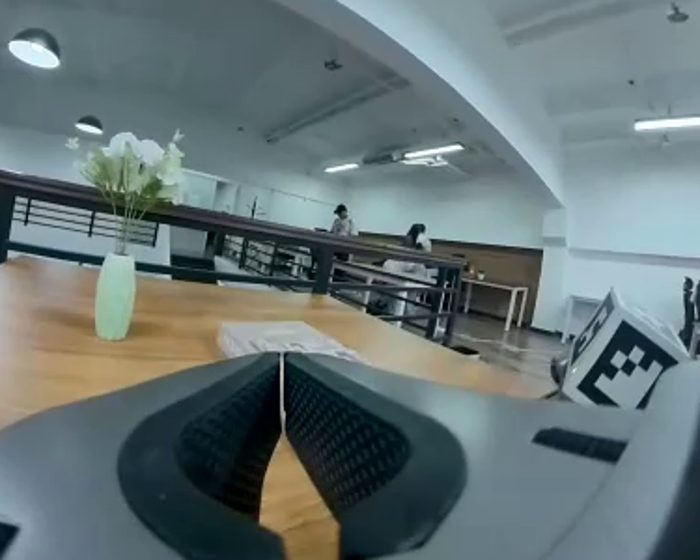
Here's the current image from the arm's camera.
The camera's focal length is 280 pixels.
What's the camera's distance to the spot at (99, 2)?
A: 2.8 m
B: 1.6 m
B
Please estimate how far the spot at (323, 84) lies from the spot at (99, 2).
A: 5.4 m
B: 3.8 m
B
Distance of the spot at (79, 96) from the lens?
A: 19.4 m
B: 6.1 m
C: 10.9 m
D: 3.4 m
D
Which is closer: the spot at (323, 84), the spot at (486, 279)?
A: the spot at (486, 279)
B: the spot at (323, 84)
B
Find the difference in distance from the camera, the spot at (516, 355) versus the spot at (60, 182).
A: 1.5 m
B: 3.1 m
B
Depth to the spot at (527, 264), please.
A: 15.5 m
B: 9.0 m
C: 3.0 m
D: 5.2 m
D
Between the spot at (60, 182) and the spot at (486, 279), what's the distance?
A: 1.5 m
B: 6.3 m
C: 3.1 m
B
